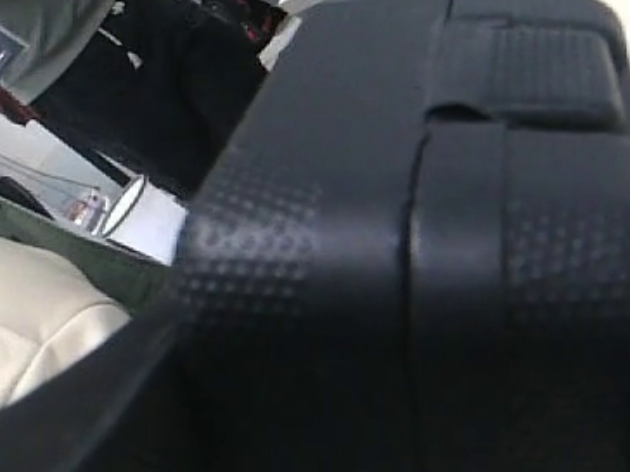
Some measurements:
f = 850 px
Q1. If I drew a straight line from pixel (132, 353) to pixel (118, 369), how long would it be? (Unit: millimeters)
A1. approx 4 millimeters

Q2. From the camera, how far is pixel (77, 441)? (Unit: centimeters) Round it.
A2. That's 8 centimeters.

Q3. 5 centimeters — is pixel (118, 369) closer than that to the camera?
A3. No.

